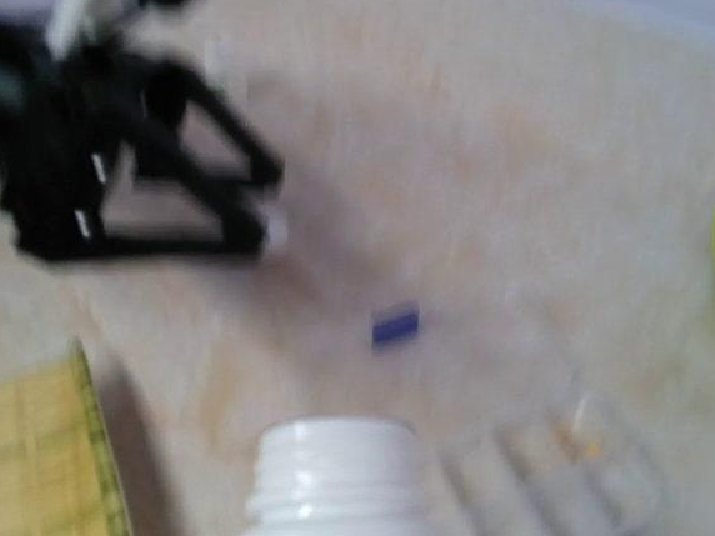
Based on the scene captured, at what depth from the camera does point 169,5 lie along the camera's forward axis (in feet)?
0.754

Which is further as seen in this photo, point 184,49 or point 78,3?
point 184,49

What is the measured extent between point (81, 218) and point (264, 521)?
0.507 feet

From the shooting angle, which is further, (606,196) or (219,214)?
(606,196)

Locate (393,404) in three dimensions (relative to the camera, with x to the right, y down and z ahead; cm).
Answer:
(1.7, 6.5, 29.9)

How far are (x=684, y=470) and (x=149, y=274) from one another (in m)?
0.313

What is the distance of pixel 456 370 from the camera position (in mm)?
309

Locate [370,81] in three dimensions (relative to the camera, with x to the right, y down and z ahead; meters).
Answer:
(0.011, -0.154, 0.515)

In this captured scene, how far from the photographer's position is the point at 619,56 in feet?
1.651

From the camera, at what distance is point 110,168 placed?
0.205 m

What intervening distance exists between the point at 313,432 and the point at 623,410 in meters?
0.235

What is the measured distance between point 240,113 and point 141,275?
0.603 feet

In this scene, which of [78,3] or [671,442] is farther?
[671,442]

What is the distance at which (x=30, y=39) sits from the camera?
23.8cm

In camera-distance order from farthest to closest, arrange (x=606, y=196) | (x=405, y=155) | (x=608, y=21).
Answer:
(x=608, y=21), (x=405, y=155), (x=606, y=196)

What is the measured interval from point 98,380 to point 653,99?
43.2cm

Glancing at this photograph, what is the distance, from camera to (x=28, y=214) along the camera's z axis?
0.211 meters

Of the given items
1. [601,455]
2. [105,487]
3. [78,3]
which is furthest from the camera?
[601,455]

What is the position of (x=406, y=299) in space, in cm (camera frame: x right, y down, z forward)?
(2.7, 1.7, 34.5)

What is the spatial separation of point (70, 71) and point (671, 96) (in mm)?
426

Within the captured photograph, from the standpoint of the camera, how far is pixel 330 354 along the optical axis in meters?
0.325

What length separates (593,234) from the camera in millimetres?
362

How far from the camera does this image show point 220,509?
270mm
